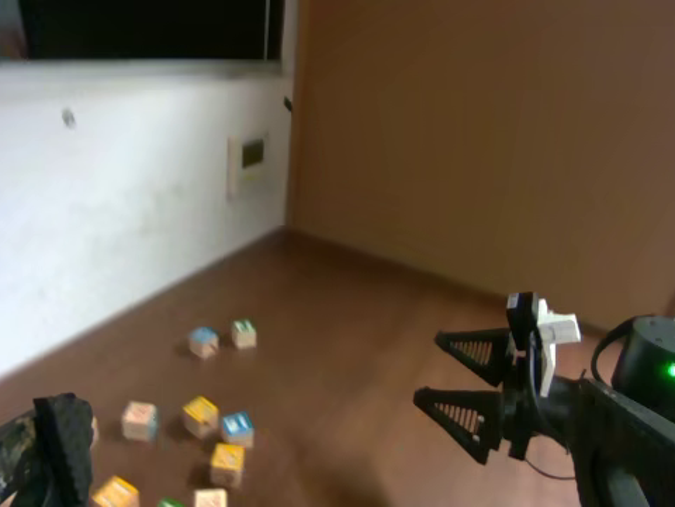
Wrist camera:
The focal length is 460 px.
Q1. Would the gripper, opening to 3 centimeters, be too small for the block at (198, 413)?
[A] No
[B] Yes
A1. [B] Yes

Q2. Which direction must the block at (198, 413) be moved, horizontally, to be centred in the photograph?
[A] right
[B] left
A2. [A] right

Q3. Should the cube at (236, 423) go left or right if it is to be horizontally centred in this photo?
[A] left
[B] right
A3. [B] right

